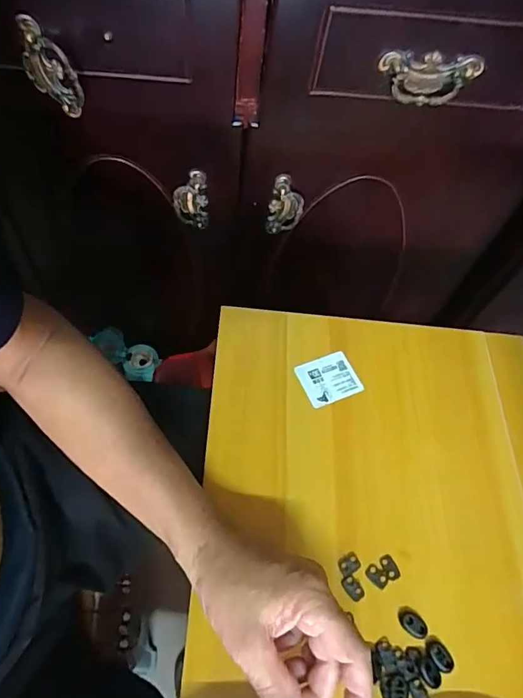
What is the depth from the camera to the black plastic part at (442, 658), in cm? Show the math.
Opposite edges: (429, 640), (451, 672)
Physical span across the line of sight ≈ 3.0 cm
Span in the image = √((451 − 429)² + (672 − 640)²) = 39 px
Focal length ≈ 470 px
Depth = focal length × physical span / span in the image = 470 × 3.0 / 39 = 36.2 cm
